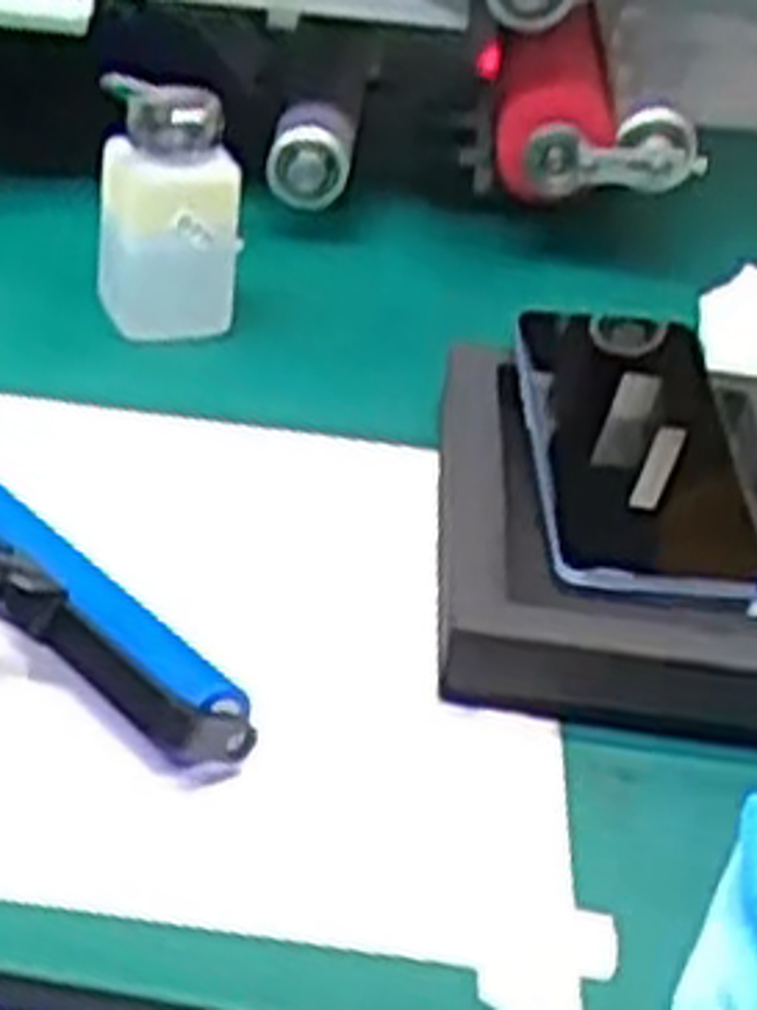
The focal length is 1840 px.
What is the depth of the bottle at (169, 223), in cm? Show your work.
Opposite edges: (173, 85), (168, 342)
Actual size ≈ 12.5 cm
Apparent size = √((173 − 168)² + (342 − 85)²) = 257 px
Distance = focal length × actual size ÷ apparent size = 1840 × 12.5 ÷ 257 = 89.5 cm
